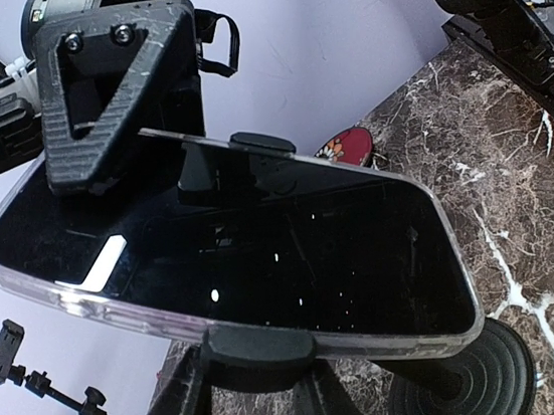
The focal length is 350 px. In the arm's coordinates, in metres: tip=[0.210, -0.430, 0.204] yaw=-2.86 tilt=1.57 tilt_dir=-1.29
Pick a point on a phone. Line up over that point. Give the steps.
Phone: pixel (227, 234)
Where the gripper would land: (253, 358)
Offset right in the picture ≈ 0.023 m (as if seen from straight overhead; perspective puts the point's pixel left of the landing spot)
Offset up in the picture ≈ 0.013 m
Picture right, in the arm's axes = (cos(yaw), sin(yaw)) = (cos(-2.86), sin(-2.86)) = (-0.961, -0.278)
Picture up, in the arm's axes = (-sin(yaw), cos(yaw)) = (0.278, -0.961)
Move = offset right × picture right + offset up × picture up = 0.023 × (-0.961, -0.278) + 0.013 × (0.278, -0.961) = (-0.018, -0.019) m
New position = tip + move = (0.210, -0.430) + (-0.018, -0.019) = (0.192, -0.449) m
Length of the move = √((-0.018)² + (-0.019)²) = 0.026 m
Lined up before the move (within 0.02 m)? 0.026 ≥ 0.02, so no
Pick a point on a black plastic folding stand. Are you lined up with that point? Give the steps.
Black plastic folding stand: pixel (489, 380)
Where the gripper would land: (253, 358)
Offset right in the picture ≈ 0.026 m
Offset up in the picture ≈ 0.028 m (as if seen from straight overhead; perspective puts the point's pixel below the landing spot)
Picture right, in the arm's axes = (cos(yaw), sin(yaw)) = (cos(-2.86), sin(-2.86)) = (-0.961, -0.278)
Picture up, in the arm's axes = (-sin(yaw), cos(yaw)) = (0.278, -0.961)
Move = offset right × picture right + offset up × picture up = 0.026 × (-0.961, -0.278) + 0.028 × (0.278, -0.961) = (-0.017, -0.034) m
New position = tip + move = (0.210, -0.430) + (-0.017, -0.034) = (0.193, -0.464) m
Length of the move = √((-0.017)² + (-0.034)²) = 0.038 m
Lined up (within 0.02 m)? 0.038 ≥ 0.02, so no
